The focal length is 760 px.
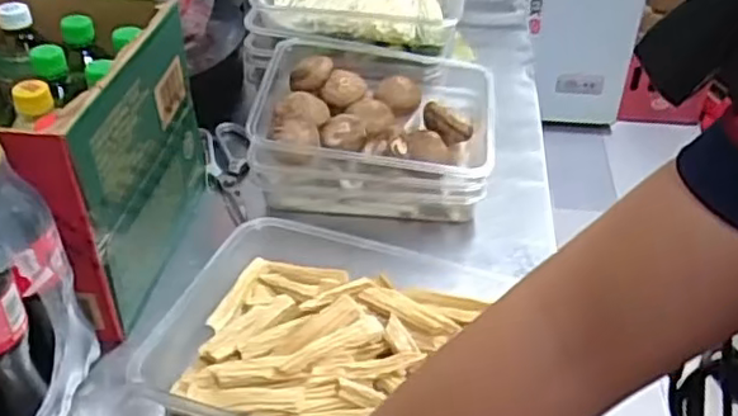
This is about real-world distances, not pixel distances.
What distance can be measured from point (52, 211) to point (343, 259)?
293 millimetres

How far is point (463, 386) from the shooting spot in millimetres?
318

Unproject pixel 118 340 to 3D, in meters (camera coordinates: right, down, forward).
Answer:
(-0.231, 0.122, 0.697)

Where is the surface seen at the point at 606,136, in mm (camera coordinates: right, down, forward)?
(727, -219, 2312)

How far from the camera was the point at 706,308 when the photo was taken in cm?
28.4

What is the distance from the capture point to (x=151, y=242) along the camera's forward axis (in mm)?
763

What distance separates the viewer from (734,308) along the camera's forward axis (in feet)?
0.918

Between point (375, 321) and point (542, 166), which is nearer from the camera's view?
point (375, 321)

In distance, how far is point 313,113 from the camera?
86.4cm

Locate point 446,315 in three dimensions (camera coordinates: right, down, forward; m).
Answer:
(0.072, 0.098, 0.694)

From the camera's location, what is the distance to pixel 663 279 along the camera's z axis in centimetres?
28.5

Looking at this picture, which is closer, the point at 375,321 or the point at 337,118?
the point at 375,321

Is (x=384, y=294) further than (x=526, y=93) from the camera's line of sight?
No

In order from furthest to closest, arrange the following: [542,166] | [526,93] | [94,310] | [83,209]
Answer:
[526,93]
[542,166]
[94,310]
[83,209]

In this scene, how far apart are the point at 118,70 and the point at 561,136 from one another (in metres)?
1.843

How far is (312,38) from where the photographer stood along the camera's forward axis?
3.079ft

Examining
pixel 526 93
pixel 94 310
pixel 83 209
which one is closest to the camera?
pixel 83 209

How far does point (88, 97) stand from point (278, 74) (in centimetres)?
34.5

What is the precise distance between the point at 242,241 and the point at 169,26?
0.734ft

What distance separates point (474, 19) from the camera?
119.5 centimetres

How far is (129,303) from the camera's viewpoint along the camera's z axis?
0.707 metres

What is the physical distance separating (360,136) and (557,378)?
53.4 centimetres

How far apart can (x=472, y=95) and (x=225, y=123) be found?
316 mm
